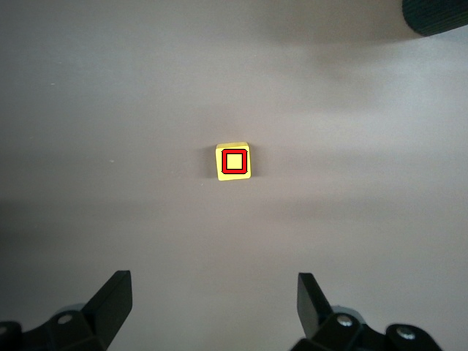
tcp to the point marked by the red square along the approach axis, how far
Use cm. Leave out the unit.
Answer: 26.9
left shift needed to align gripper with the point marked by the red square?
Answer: nope
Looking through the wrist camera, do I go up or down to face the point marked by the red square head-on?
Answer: up
